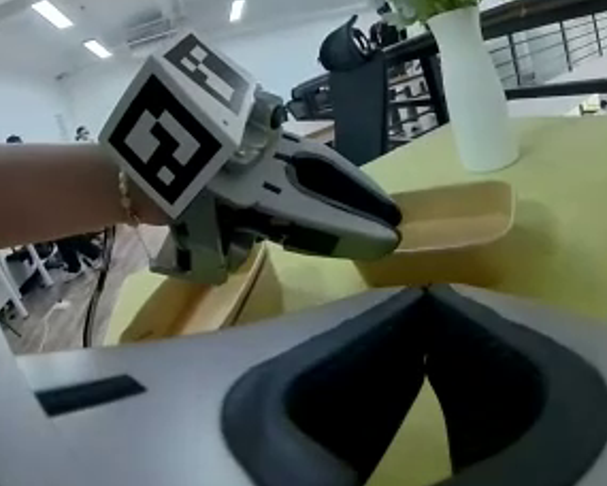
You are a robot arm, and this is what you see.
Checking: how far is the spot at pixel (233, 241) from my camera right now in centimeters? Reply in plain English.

That's 23.3 cm.

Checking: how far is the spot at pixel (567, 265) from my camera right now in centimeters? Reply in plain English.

That's 20.8 cm.

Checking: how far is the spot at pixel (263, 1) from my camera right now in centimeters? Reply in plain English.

That's 405.3 cm.

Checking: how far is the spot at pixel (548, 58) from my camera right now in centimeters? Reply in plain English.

That's 273.9 cm.

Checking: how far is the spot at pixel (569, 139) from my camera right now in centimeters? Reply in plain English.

That's 35.1 cm.

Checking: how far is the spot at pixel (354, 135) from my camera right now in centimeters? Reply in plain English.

That's 116.2 cm.

